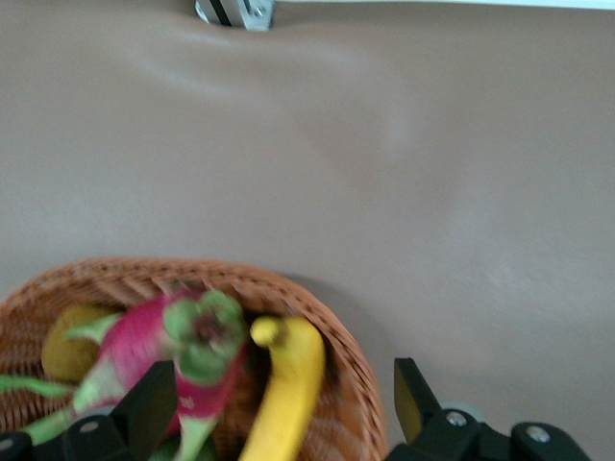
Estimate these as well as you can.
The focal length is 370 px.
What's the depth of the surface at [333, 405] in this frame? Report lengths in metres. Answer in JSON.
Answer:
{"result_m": 0.287}
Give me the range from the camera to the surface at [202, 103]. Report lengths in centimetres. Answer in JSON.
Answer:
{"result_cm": 37.4}
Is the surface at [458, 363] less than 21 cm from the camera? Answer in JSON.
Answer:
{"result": false}
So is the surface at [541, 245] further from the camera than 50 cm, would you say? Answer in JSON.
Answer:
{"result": false}
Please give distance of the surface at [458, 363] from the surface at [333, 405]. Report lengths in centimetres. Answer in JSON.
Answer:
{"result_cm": 11.5}
